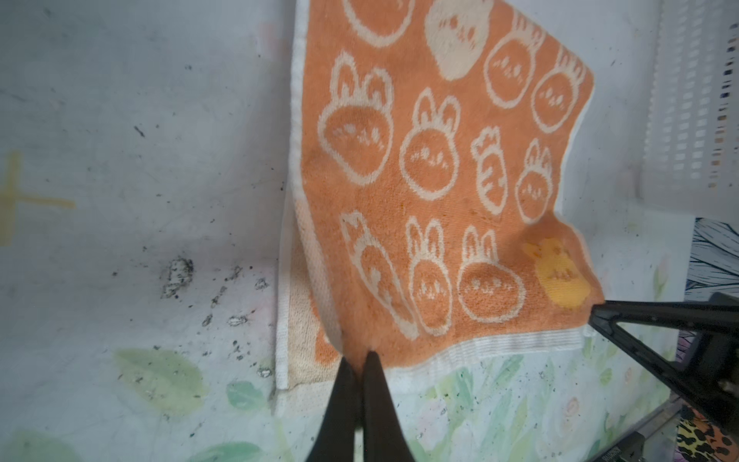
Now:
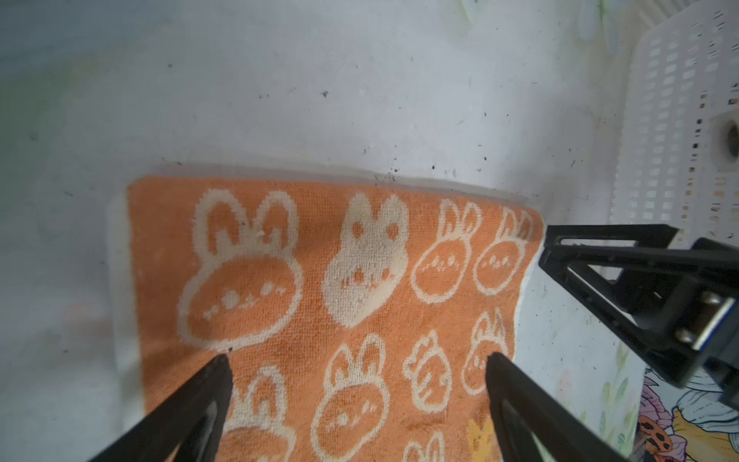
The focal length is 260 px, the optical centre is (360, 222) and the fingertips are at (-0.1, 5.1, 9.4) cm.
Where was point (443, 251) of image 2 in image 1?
[513, 52]
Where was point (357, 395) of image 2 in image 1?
[436, 138]
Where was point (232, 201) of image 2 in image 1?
out of view
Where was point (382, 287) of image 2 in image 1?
[466, 46]
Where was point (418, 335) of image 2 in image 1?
[485, 123]
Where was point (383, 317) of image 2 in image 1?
[460, 87]
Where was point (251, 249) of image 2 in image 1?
out of view
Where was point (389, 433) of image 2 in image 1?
[455, 200]
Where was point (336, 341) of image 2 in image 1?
[427, 78]
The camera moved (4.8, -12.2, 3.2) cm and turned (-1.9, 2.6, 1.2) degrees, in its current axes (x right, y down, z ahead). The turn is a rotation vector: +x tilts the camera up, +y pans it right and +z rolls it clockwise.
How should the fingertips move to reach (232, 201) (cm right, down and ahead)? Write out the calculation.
Match in image 1: out of view, so can't triangulate
Depth ≈ 10.3 cm
Right of the camera = (x - centre x) · depth / focal length = (232 - 360) · 10.3 / 260 = -5.1 cm
Down from the camera = (y - centre y) · depth / focal length = (201 - 222) · 10.3 / 260 = -0.8 cm
From the fingertips = (right, down, depth) - fingertips = (-5.1, -0.8, 10.3) - (-0.1, 5.1, 9.4) = (-5.0, -5.9, 0.9) cm
Would closing now pinch that exact spot? no
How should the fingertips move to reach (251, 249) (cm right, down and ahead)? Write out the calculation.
Match in image 1: out of view, so can't triangulate
Depth ≈ 11.0 cm
Right of the camera = (x - centre x) · depth / focal length = (251 - 360) · 11.0 / 260 = -4.6 cm
Down from the camera = (y - centre y) · depth / focal length = (249 - 222) · 11.0 / 260 = 1.1 cm
From the fingertips = (right, down, depth) - fingertips = (-4.6, 1.1, 11.0) - (-0.1, 5.1, 9.4) = (-4.5, -4.0, 1.6) cm
Would closing now pinch that exact spot? no
